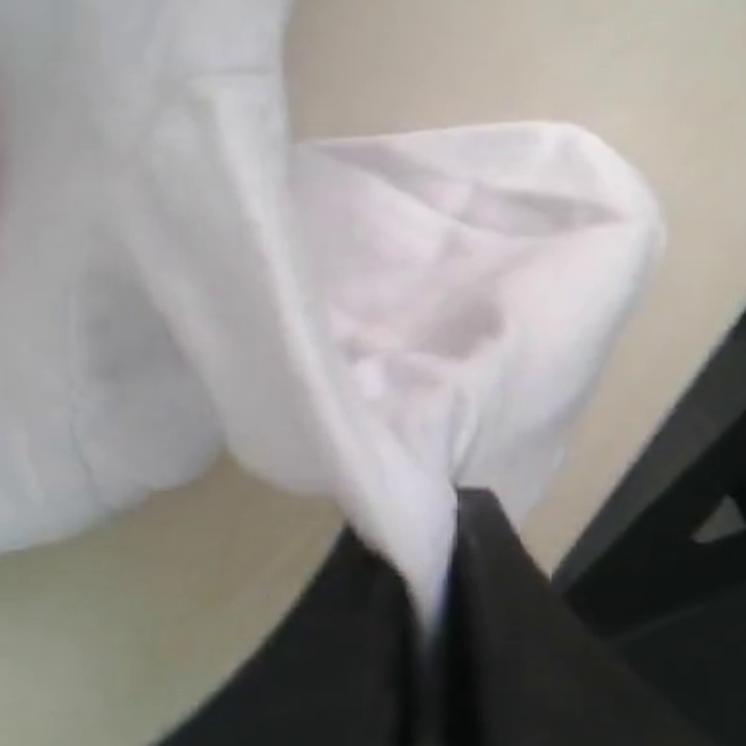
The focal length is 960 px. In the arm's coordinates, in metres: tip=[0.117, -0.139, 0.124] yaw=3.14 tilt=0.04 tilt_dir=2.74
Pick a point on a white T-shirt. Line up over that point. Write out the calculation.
White T-shirt: at (448, 266)
Spot straight below the gripper: (411, 246)
Offset right in the image ≈ 0.009 m
Offset up in the image ≈ -0.005 m
Image right, in the arm's axes = (cos(yaw), sin(yaw)) = (cos(3.14), sin(3.14)) = (-1.000, 0.002)
Image up, in the arm's axes = (-sin(yaw), cos(yaw)) = (-0.002, -1.000)
Move = offset right · image right + offset up · image up = 0.009 · (-1.000, 0.002) + (-0.005) · (-0.002, -1.000) = (-0.009, 0.005) m
New position = tip + move = (0.117, -0.139) + (-0.009, 0.005) = (0.108, -0.134) m
Length of the move = √((-0.009)² + 0.005²) = 0.010 m
Lined up before the move (within 0.02 m)? 0.010 < 0.02, so yes
